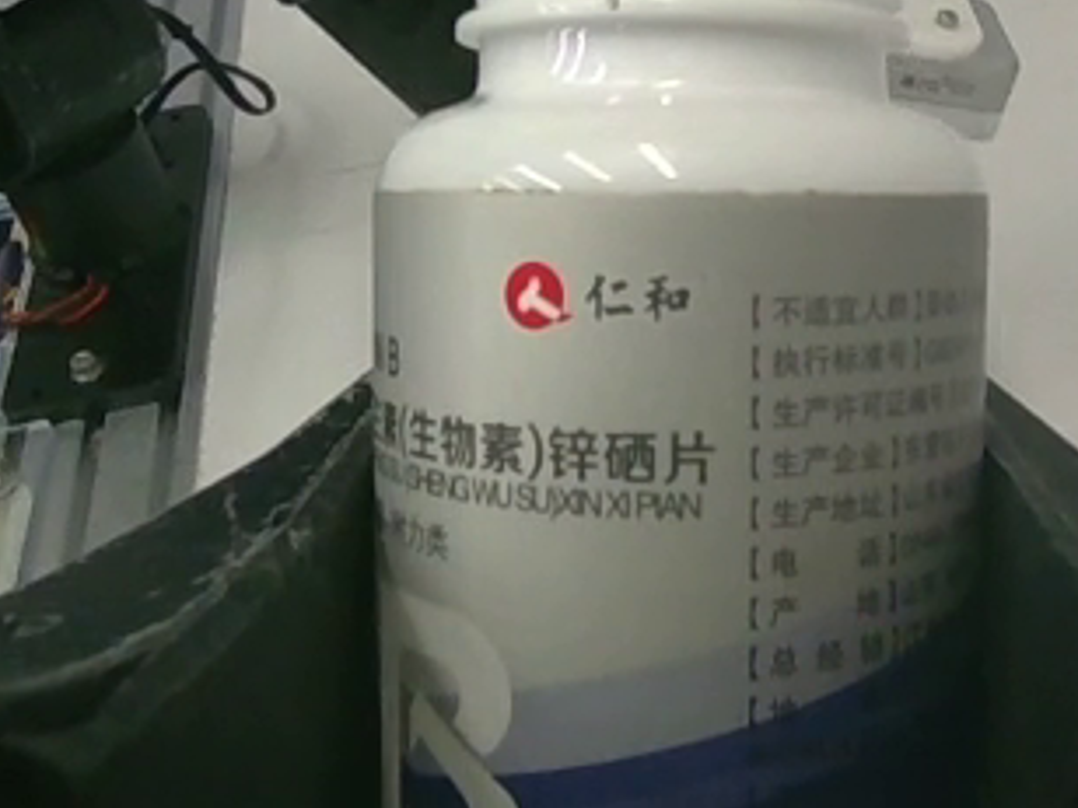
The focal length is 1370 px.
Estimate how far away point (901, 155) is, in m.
0.099
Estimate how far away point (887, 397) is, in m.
0.097
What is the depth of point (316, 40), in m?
0.731
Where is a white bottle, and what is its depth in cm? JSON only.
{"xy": [684, 267], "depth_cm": 9.1}
